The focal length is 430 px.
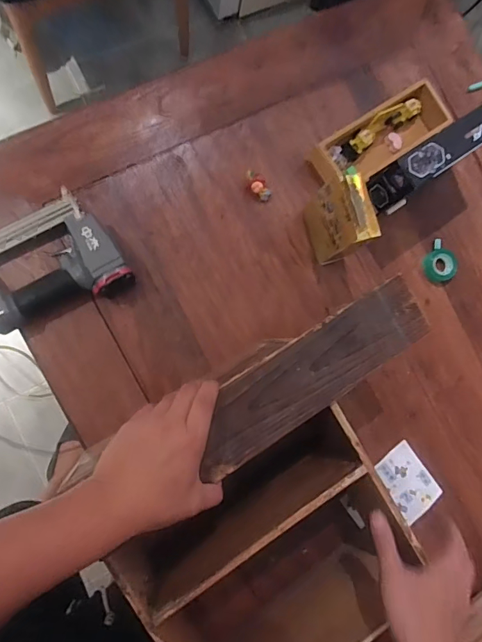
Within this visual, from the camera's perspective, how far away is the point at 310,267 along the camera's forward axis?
2.228 ft

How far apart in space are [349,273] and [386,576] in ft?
1.394

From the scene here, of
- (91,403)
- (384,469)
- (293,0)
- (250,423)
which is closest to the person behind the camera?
(250,423)

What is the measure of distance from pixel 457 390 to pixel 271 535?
16.87 inches

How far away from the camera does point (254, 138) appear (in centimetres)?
69.4

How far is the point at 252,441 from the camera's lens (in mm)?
462

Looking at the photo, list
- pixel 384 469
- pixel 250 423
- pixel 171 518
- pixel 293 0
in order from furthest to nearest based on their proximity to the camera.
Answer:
pixel 293 0 → pixel 384 469 → pixel 250 423 → pixel 171 518

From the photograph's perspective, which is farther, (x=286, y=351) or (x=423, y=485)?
(x=423, y=485)

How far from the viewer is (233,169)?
0.679 m

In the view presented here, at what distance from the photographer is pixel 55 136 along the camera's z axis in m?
0.630

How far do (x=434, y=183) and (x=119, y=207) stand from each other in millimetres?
517

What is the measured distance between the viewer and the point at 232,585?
612 mm

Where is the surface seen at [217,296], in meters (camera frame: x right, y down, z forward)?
(-0.035, -0.037, 0.653)

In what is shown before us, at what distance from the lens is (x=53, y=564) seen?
0.346 metres

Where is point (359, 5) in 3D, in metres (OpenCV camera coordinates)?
(0.197, -0.525, 0.715)

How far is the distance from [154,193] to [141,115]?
0.404ft

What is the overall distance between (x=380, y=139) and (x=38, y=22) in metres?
1.115

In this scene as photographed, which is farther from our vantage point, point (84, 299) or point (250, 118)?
point (250, 118)

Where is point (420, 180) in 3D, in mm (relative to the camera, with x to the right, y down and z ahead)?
(236, -185, 565)

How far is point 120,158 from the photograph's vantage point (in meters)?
0.647

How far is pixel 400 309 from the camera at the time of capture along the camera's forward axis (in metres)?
0.511

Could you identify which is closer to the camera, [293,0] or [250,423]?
[250,423]

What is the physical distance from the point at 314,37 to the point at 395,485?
2.415 feet
